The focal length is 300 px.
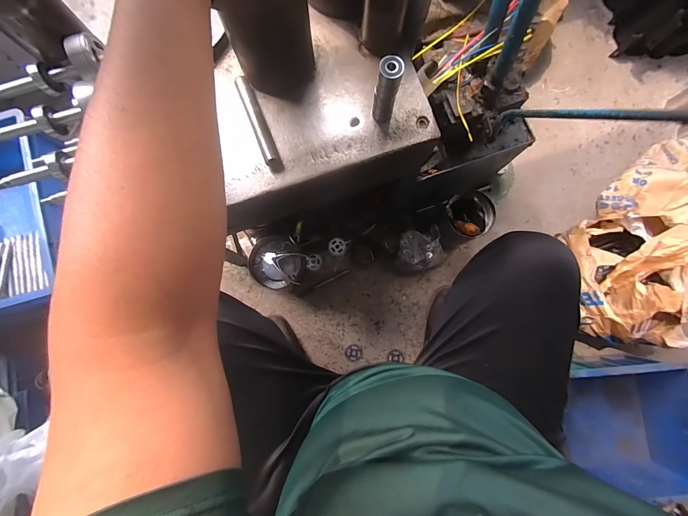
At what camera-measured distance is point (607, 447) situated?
2.508ft

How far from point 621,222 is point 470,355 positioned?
0.61 m

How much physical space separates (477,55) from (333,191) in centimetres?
45.5

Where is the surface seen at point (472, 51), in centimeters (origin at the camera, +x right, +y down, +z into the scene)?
(22.2, -35.7, 52.4)

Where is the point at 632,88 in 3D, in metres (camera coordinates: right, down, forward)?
(0.923, -0.543, 0.974)

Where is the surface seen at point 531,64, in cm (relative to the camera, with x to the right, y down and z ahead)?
(56.3, -58.2, 91.4)

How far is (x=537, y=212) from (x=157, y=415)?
1.03 m

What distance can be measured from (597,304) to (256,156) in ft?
2.68

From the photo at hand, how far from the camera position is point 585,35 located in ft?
3.25

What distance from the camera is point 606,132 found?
951mm

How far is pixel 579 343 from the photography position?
0.87 m

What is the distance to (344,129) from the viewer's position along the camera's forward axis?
466 millimetres

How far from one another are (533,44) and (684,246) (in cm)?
63.9

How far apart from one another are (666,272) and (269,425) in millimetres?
930

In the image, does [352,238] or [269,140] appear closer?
[269,140]

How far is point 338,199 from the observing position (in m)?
0.87

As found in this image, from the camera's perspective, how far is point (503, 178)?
0.91 metres

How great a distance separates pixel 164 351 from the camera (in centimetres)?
17.7

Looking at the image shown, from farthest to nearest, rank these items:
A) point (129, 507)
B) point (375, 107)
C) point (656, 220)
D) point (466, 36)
point (656, 220) > point (466, 36) > point (375, 107) > point (129, 507)

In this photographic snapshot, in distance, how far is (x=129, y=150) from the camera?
0.18 metres

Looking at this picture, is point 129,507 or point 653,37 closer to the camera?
point 129,507

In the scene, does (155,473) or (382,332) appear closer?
(155,473)

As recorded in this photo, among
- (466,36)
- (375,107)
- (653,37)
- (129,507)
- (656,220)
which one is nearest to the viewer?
(129,507)
